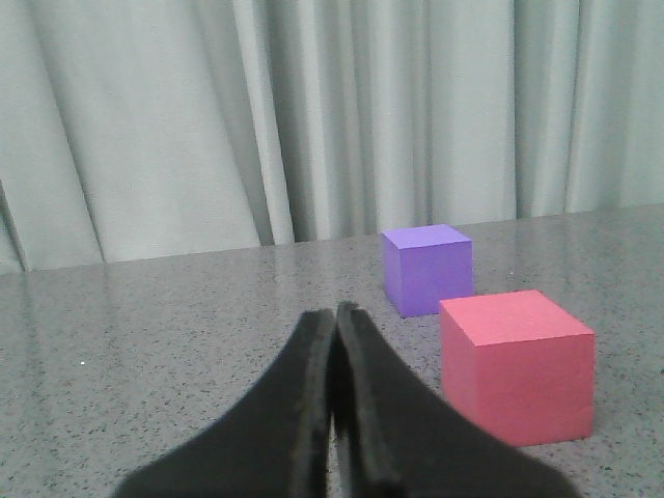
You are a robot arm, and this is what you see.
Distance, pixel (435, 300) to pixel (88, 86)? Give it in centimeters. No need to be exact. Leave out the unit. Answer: 48
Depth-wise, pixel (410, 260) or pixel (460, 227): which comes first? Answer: pixel (410, 260)
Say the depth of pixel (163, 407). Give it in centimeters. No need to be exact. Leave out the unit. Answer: 32
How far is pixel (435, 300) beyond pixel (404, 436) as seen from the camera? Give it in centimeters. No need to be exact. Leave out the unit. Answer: 36
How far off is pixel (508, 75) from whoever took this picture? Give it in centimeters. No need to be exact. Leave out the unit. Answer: 64
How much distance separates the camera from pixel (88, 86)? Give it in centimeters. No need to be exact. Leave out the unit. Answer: 61
